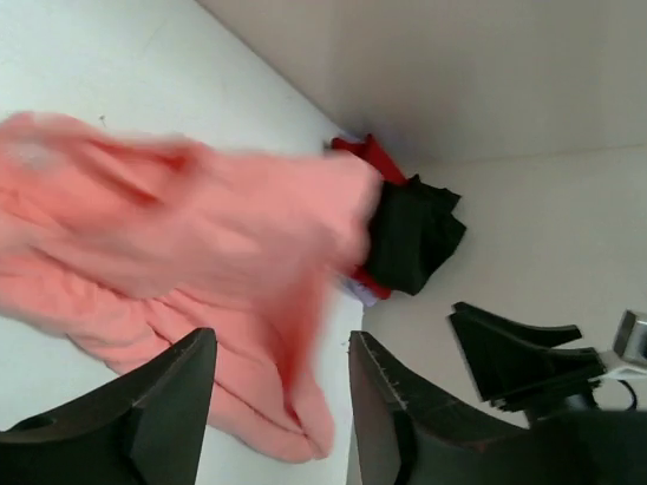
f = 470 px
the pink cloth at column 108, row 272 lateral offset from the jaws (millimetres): left 169
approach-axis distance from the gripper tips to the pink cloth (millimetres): 195
